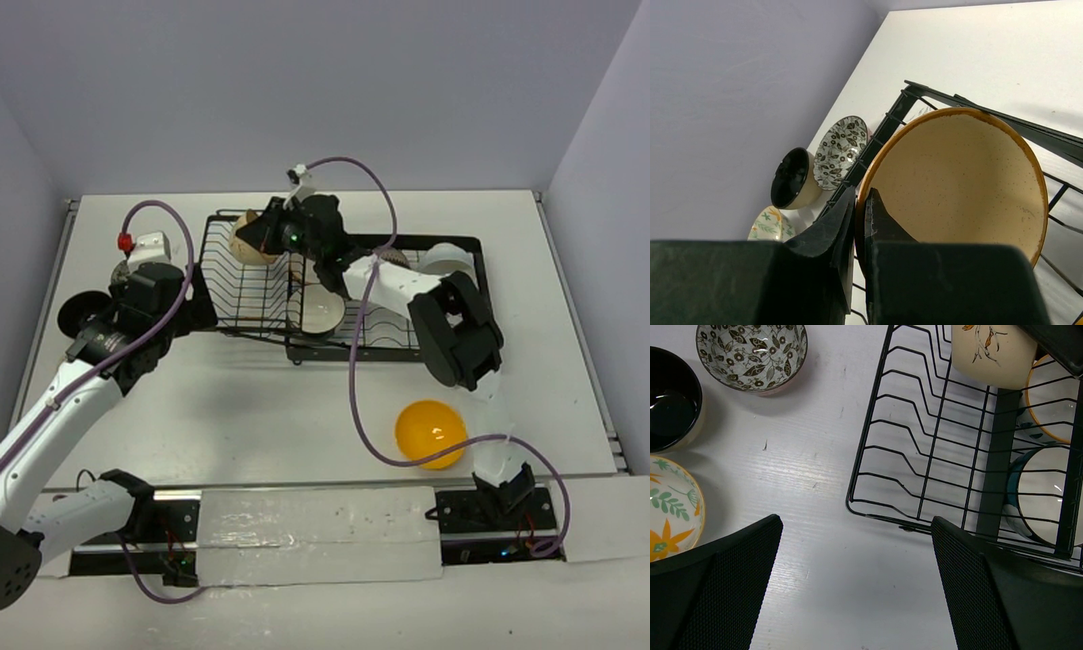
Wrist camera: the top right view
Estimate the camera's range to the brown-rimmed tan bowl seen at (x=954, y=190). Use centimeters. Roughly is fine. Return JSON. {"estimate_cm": 16}
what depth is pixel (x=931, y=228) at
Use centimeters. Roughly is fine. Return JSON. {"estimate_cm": 16}
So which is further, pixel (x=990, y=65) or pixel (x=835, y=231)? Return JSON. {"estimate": "pixel (x=990, y=65)"}
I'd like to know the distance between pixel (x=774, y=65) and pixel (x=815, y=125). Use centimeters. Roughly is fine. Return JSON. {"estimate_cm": 16}
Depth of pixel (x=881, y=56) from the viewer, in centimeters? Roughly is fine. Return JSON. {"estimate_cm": 51}
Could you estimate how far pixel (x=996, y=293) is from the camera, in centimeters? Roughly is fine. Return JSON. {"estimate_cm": 3}
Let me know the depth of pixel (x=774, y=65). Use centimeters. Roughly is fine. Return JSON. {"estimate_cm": 53}
